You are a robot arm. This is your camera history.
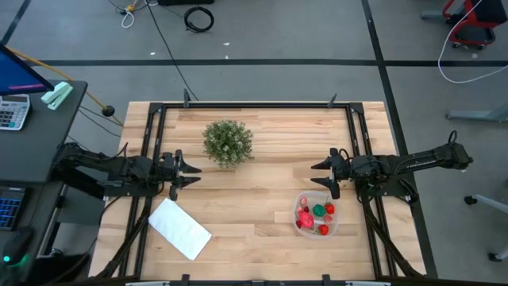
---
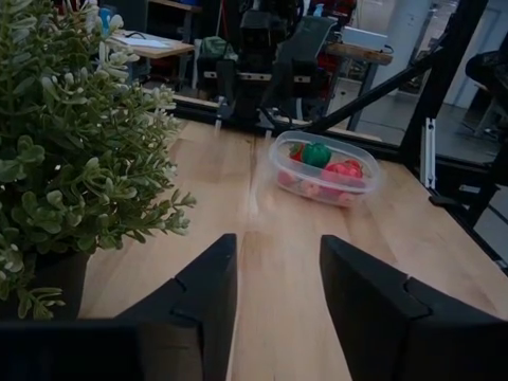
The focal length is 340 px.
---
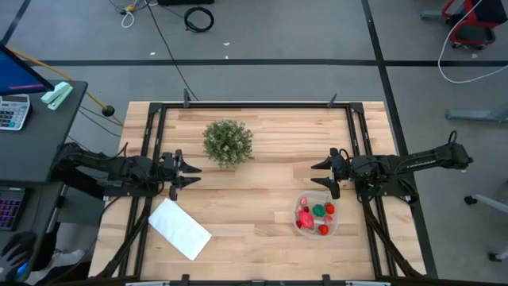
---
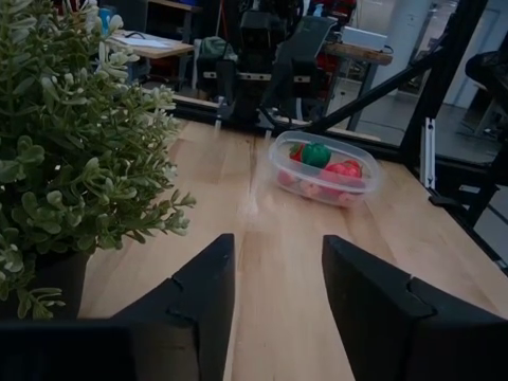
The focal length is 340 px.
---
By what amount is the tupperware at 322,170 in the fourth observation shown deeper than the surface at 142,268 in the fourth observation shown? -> 7.5 inches
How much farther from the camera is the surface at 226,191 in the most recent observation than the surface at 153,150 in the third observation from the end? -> 11.1 inches
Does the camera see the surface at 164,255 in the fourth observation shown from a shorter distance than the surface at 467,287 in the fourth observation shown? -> Yes
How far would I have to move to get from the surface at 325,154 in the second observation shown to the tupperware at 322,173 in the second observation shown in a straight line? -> 2.6 inches
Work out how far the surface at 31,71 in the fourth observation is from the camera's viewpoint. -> 5.7 inches
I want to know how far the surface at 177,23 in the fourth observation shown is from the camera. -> 172.2 inches
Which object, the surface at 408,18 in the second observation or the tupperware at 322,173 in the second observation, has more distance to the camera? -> The surface at 408,18 in the second observation
